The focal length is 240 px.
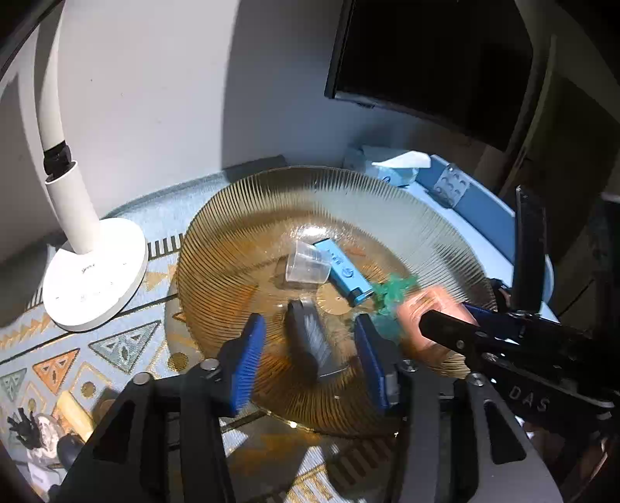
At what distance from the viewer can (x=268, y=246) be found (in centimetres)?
24.9

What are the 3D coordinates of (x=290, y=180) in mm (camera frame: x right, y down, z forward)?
(-19, -86, 255)

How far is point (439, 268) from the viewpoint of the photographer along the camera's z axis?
23.6cm

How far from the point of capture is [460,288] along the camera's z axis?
8.02 inches

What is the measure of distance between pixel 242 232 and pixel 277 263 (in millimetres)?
49

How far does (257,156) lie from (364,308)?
10.47 inches

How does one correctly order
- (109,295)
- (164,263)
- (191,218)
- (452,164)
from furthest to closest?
(452,164) > (191,218) > (164,263) > (109,295)

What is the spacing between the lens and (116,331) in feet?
0.52

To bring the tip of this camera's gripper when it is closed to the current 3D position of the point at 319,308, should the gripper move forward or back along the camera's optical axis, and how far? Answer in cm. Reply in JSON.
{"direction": "forward", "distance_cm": 8.7}

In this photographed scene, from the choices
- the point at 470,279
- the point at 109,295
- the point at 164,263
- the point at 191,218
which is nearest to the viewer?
the point at 109,295

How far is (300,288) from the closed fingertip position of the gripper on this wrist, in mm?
100

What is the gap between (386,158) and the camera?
1.268 ft

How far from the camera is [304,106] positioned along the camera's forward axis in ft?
1.01

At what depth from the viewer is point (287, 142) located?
0.34 m

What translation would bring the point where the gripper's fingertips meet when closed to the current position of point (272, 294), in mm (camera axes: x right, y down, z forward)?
(-33, -1, 89)

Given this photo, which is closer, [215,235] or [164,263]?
[215,235]

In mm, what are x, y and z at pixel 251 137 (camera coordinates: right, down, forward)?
(-80, -175, 305)

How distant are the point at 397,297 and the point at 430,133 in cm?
52.8

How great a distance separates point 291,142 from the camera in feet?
1.14

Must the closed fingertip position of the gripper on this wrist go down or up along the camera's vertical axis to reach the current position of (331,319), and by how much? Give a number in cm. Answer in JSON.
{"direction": "down", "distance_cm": 2.1}

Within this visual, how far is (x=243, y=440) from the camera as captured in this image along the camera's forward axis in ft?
0.42

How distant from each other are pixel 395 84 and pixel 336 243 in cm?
22.9

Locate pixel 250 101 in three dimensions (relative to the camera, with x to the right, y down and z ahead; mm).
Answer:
(-76, -211, 263)

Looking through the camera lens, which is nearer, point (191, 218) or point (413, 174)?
point (191, 218)

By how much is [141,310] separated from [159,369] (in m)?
0.06

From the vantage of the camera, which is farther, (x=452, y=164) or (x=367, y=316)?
(x=452, y=164)

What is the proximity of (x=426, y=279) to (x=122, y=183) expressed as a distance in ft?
1.32
